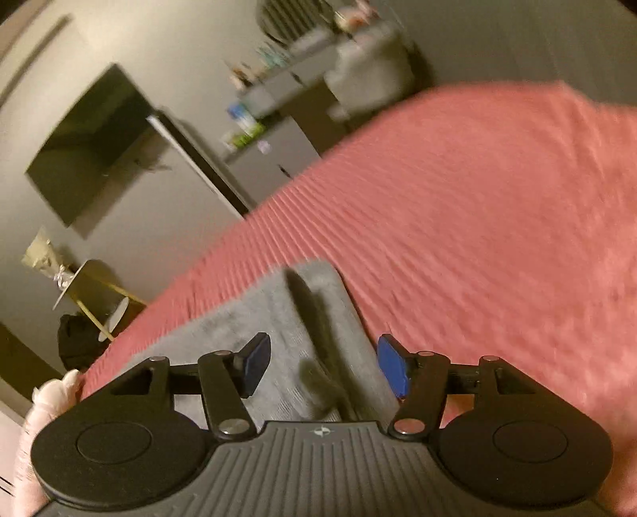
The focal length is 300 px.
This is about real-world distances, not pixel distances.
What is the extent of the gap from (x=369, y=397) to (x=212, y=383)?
5.42 inches

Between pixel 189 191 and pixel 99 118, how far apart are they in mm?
777

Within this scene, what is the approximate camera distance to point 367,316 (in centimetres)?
26.5

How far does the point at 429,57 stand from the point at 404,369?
1563mm

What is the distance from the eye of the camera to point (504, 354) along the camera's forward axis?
17.0cm

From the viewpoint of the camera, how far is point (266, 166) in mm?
1355

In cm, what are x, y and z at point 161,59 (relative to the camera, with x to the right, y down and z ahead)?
(-91.2, -120.1, 117.2)

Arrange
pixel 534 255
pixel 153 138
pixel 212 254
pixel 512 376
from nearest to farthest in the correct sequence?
pixel 512 376
pixel 534 255
pixel 212 254
pixel 153 138

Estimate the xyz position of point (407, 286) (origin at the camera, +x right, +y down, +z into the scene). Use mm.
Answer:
(76, 12, 260)

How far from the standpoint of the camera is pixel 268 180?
4.566ft

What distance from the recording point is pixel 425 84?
1.248m

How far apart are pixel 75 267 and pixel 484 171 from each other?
2.243 m

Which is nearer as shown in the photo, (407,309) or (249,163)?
(407,309)

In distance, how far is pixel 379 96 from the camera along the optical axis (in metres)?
1.150

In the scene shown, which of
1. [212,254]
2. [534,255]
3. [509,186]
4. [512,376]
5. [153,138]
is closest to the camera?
[512,376]

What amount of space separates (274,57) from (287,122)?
0.464 meters

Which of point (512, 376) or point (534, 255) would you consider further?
point (534, 255)

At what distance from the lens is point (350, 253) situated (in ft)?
1.099

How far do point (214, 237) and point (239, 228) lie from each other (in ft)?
4.370

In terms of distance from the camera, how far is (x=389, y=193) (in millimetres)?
371

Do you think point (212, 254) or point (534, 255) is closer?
point (534, 255)

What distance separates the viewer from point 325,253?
0.362m

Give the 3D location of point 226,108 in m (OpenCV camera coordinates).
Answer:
(-0.542, -0.919, 1.426)
